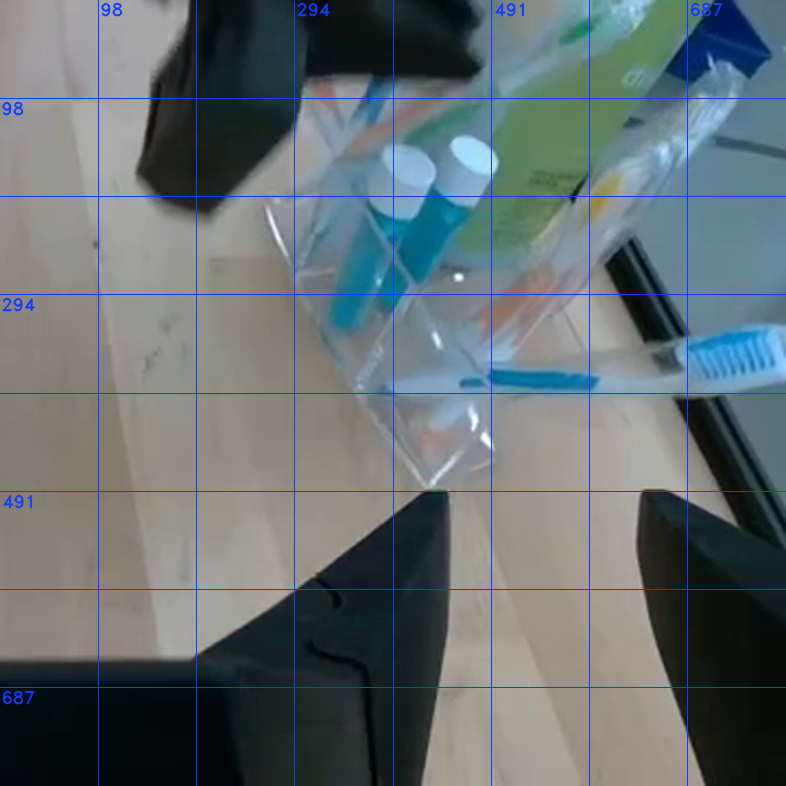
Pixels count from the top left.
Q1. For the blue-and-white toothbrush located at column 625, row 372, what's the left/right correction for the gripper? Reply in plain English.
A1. It's 3.8 cm to the right.

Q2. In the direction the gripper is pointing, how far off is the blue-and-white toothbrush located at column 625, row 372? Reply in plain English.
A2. It's 12.4 cm.

